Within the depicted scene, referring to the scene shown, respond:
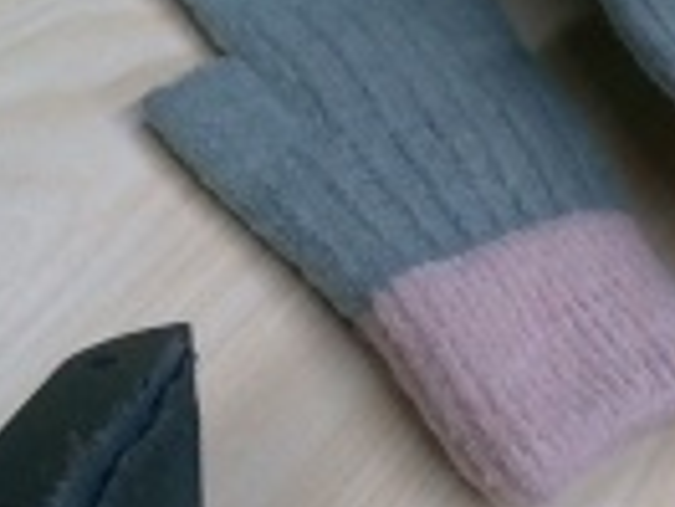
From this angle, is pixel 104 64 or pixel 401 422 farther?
pixel 104 64

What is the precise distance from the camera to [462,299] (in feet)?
0.729

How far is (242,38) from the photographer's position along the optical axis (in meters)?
0.255

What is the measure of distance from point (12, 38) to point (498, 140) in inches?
4.27

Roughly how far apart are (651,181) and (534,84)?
0.044 m

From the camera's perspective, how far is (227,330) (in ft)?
0.722

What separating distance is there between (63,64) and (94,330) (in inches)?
2.53

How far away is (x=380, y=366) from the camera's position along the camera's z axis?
8.99 inches

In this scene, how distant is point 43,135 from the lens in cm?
23.0

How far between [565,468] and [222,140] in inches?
3.80

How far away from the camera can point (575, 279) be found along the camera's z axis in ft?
0.780

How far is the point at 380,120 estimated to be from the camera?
253 millimetres

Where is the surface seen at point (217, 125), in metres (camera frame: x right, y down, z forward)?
(-0.024, -0.026, 0.237)

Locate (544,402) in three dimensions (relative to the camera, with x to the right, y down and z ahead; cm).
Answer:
(4.1, 2.9, 21.3)

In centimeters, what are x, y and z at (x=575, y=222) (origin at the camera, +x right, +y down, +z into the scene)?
(5.5, -0.7, 25.1)

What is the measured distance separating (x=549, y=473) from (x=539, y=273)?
0.049m

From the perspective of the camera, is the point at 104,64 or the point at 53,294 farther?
the point at 104,64

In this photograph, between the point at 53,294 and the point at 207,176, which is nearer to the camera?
the point at 53,294

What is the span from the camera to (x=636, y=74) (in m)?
0.319

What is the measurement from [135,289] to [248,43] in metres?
0.068

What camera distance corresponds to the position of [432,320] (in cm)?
21.6
